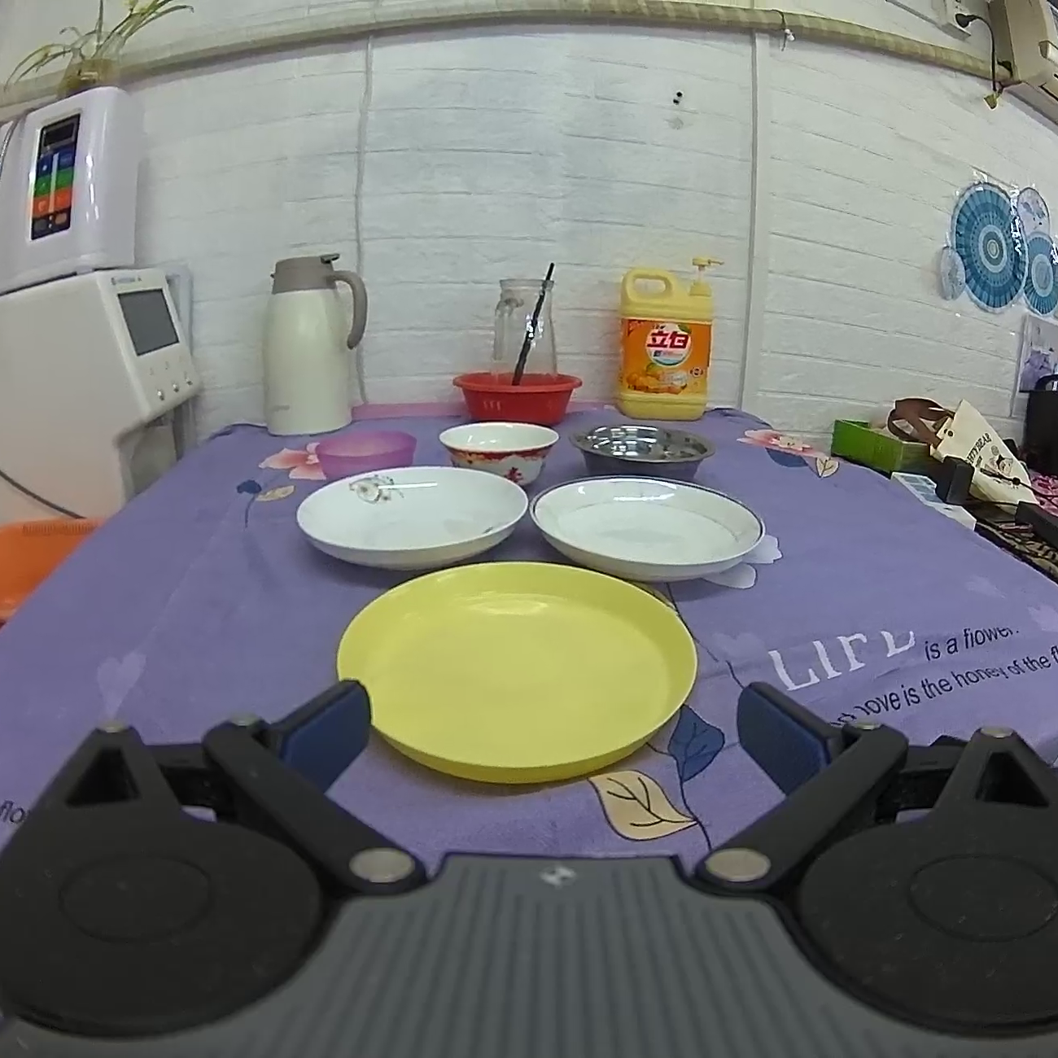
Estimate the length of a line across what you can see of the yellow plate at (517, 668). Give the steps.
True size: about 17.8 cm
Edges: (336, 673), (697, 673)
Size in the image = 697 - 336 = 361 px
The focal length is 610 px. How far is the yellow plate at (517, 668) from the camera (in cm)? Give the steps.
Depth = focal length * true size / size in the image = 610 * 17.8 / 361 = 30.1 cm
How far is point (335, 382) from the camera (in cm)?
80.0
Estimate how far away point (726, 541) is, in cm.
45.9
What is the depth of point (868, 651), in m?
0.325
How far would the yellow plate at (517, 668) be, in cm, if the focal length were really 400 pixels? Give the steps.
Depth = focal length * true size / size in the image = 400 * 17.8 / 361 = 19.7 cm
